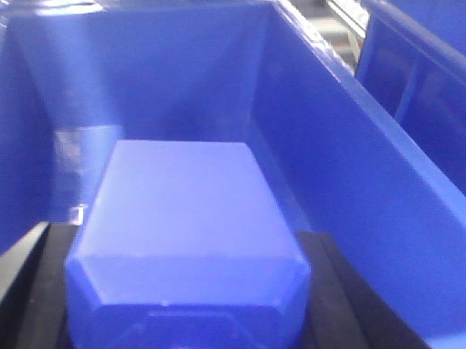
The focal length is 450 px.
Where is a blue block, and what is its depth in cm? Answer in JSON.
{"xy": [185, 262], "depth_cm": 7.6}
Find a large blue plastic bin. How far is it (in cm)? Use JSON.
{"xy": [414, 68], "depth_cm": 50.0}
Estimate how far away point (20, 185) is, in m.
0.478
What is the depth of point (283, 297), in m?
0.071
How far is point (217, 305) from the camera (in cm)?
6.9
